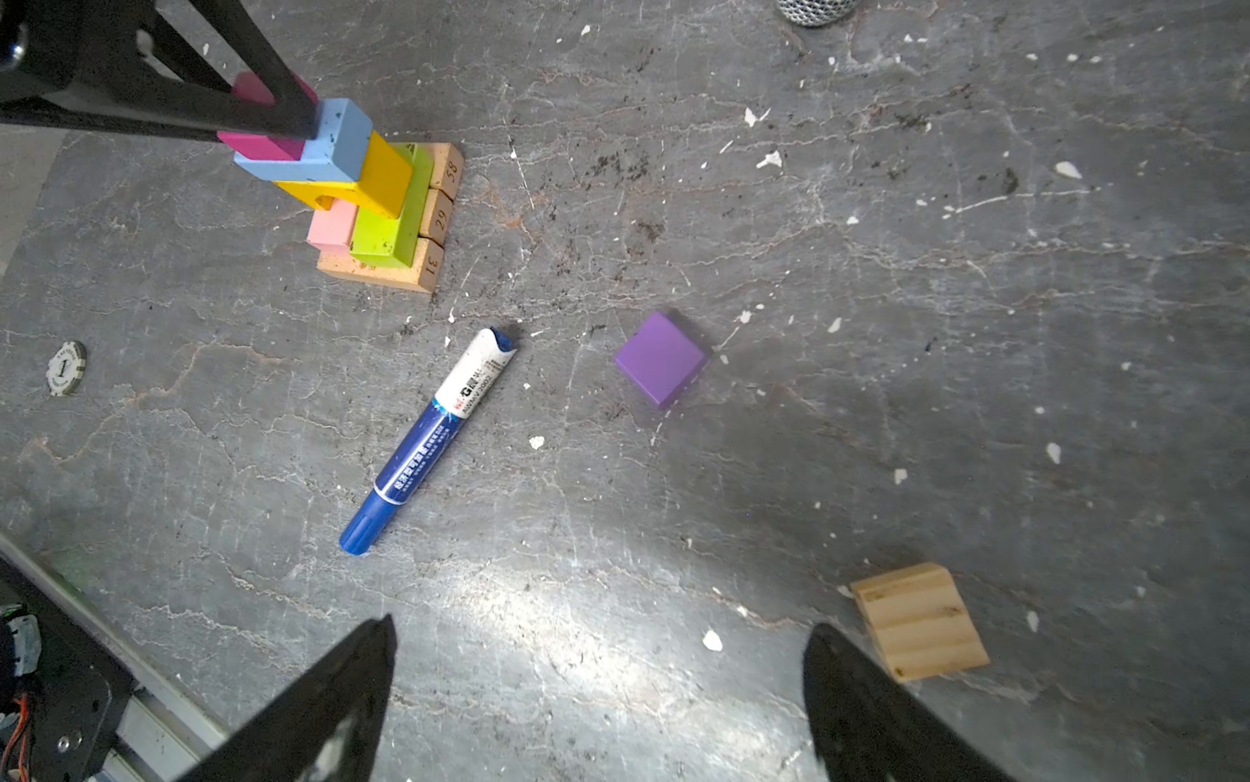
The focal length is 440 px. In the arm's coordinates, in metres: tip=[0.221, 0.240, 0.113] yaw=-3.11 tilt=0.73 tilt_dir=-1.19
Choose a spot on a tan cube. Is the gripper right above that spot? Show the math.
Tan cube: pixel (916, 619)
Where the gripper would land: (662, 565)
Offset right in the image ≈ 0.090 m
Offset up in the image ≈ -0.011 m
Image right, in the arm's axes = (cos(yaw), sin(yaw)) = (cos(-3.11), sin(-3.11)) = (-1.000, -0.032)
Image up, in the arm's axes = (-sin(yaw), cos(yaw)) = (0.032, -1.000)
Move = offset right * image right + offset up * image up = 0.090 * (-1.000, -0.032) + (-0.011) * (0.032, -1.000) = (-0.090, 0.008) m
Target = tip + move = (0.221, 0.240) + (-0.090, 0.008) = (0.131, 0.248) m
Distance to move = sqrt((-0.090)^2 + 0.008^2) = 0.090 m
Lined up (within 0.02 m)? 0.090 >= 0.02, so no
